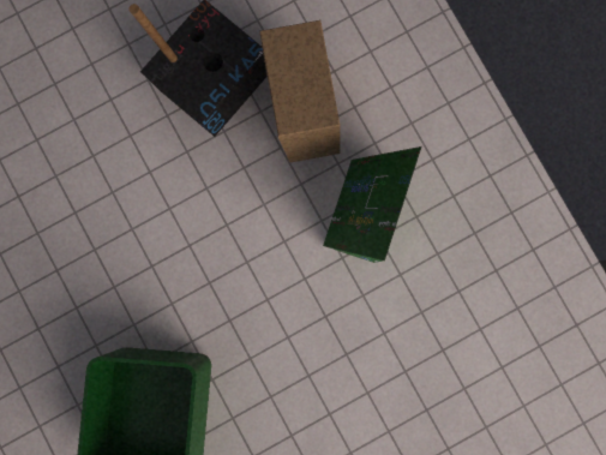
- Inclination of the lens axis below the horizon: 83°
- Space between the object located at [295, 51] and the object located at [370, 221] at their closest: 9 mm
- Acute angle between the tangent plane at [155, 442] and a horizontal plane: 0°
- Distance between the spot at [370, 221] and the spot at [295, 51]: 110 mm
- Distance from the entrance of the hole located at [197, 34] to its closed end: 14 mm
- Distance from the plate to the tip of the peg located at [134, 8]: 55 mm
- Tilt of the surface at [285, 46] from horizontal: 0°
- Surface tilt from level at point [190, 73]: 0°
